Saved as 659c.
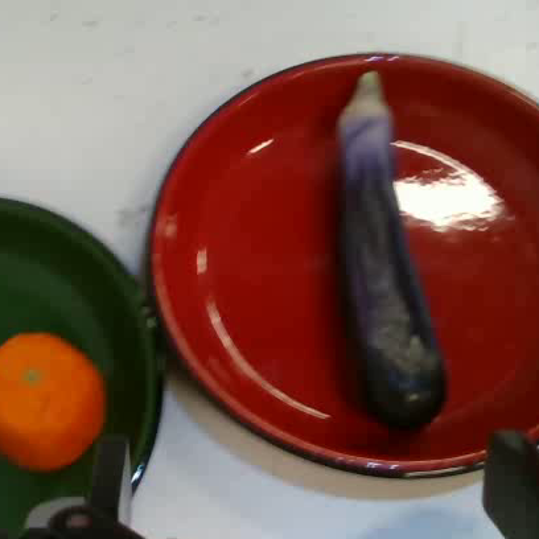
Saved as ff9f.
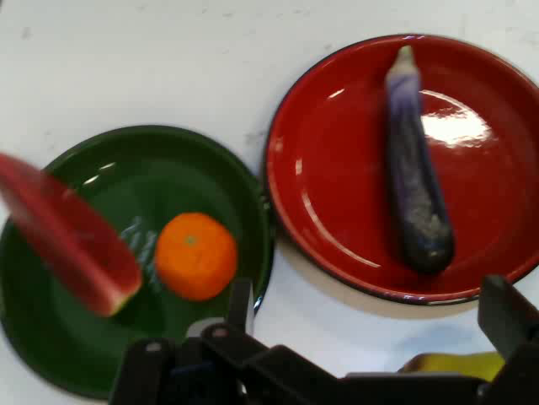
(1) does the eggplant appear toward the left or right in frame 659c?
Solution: Right.
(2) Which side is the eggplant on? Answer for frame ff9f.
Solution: Right.
